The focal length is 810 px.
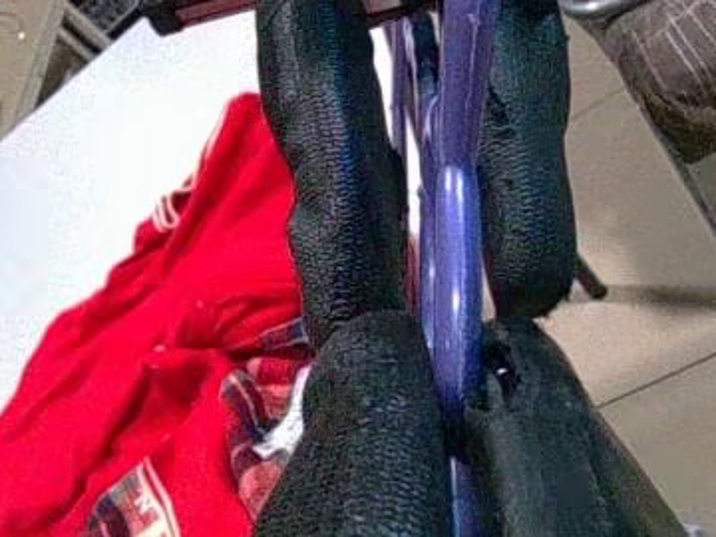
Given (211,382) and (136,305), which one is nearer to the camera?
(211,382)

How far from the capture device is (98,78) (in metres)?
0.834

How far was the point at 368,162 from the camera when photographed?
4.91 inches

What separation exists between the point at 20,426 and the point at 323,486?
19.50 inches

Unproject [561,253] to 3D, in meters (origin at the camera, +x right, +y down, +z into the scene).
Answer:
(0.028, -0.002, 0.110)

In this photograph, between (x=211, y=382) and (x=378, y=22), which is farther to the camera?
(x=211, y=382)

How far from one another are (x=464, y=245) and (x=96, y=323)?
0.475 metres

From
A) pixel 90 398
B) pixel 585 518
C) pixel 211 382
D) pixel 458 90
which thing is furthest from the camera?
pixel 90 398

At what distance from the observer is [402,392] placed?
2.87 inches

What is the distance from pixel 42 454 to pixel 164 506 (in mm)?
116

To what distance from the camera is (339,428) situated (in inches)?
2.72

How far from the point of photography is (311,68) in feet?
0.437

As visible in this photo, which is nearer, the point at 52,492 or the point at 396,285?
the point at 396,285

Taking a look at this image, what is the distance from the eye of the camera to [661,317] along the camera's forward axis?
1.055m

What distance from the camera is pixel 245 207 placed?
48.8 centimetres

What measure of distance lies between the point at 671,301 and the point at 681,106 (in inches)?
14.22

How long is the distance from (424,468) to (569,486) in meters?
0.012

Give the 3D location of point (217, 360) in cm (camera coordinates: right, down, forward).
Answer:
(-6.9, 4.6, 39.6)

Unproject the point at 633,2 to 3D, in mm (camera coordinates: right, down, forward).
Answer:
(280, -270, 827)

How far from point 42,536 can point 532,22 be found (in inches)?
15.97

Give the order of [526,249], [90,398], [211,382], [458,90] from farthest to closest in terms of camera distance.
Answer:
[90,398], [211,382], [526,249], [458,90]

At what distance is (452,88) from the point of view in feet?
0.278

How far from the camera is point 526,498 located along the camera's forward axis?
6.2 cm
